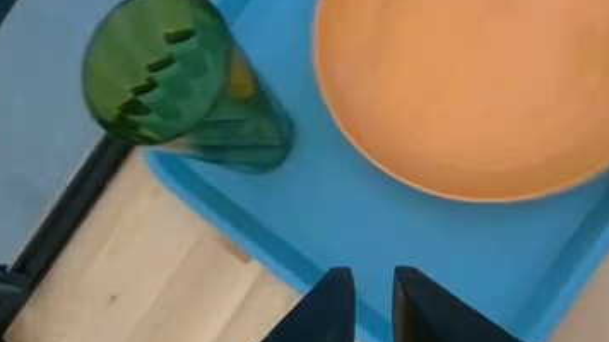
measured depth of point (110, 223) (centimeters) = 47.3
point (277, 221) z-depth (centimeters) = 43.1
Distance (point (82, 199), point (305, 94)) (centimeters) = 20.9
nearer of point (565, 241) and point (305, 94) = point (565, 241)
3D dist point (110, 223) to point (425, 298) (centimeters) = 42.8
camera depth of point (82, 199) (centimeters) = 47.3
point (277, 221) ↔ point (565, 241) distance (centimeters) = 20.7
point (425, 298) range from camera (centimeters) = 8.7
